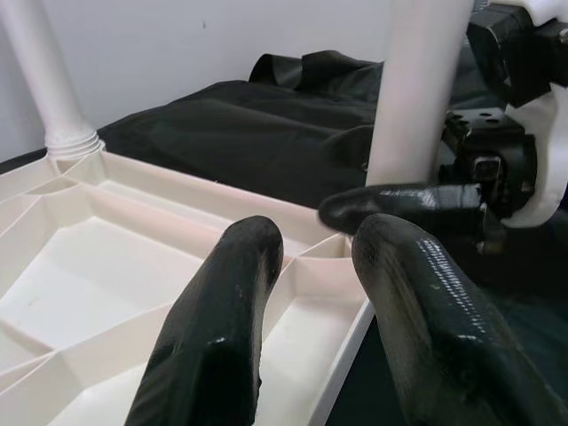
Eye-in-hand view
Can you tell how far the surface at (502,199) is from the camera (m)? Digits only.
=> 0.184
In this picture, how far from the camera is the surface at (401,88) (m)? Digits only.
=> 0.185
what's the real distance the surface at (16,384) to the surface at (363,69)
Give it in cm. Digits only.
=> 60.6
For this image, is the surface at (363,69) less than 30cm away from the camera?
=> No
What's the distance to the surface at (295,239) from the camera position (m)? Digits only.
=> 0.260
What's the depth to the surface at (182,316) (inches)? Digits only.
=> 2.4
